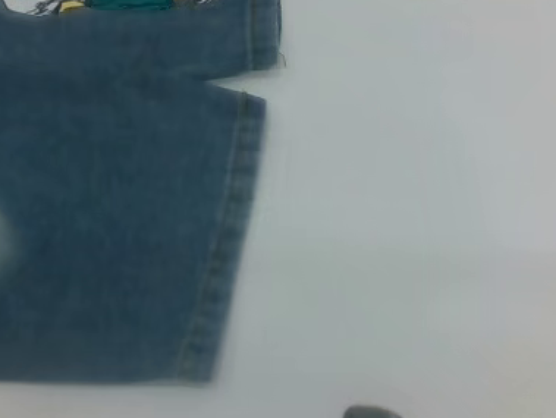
Q1. What's the depth to pixel (490,338)?
(A) 17.8 in (B) 9.6 in
A1. A

Q2. What's nearer the camera in this picture, pixel (57,363) or pixel (367,101)?
(A) pixel (57,363) (B) pixel (367,101)
A2. A

Q3. Need depth of pixel (549,128) from the camera.
(A) 20.6 in (B) 48.5 in (C) 74.4 in (D) 31.6 in
A3. A

Q4. So how far is pixel (490,338) from pixel (178,195)?
(A) 7.2 in (B) 12.3 in (C) 4.2 in (D) 2.4 in
A4. A

Q5. Tell me how far into the scene pixel (106,258) sits, measured from the camera.
(A) 9.4 in (B) 4.8 in (C) 18.6 in (D) 2.4 in
A5. C

